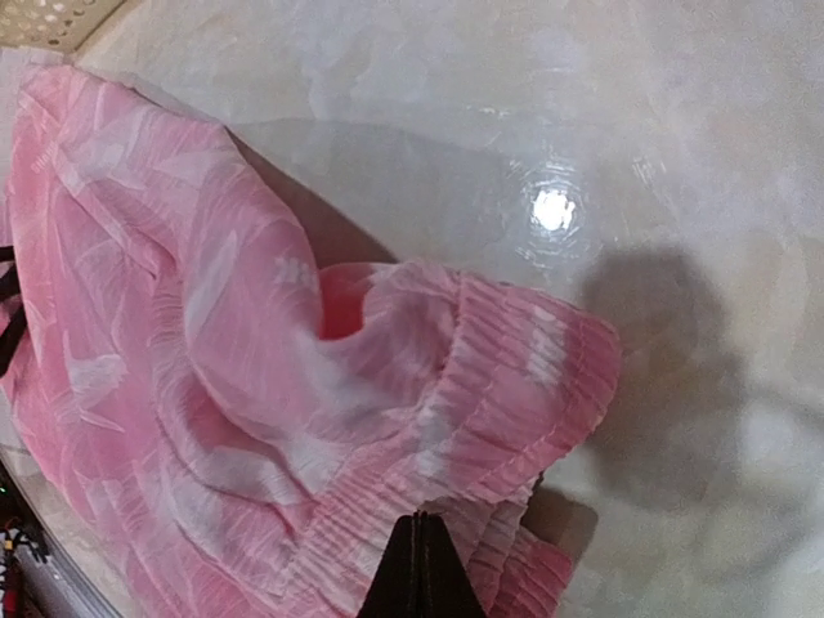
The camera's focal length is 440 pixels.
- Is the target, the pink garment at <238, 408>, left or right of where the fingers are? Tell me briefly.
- Left, that's it.
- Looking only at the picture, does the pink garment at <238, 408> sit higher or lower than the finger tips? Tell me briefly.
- The pink garment at <238, 408> is higher in the picture.
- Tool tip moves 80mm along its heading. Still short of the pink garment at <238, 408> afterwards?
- No
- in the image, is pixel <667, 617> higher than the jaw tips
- No.
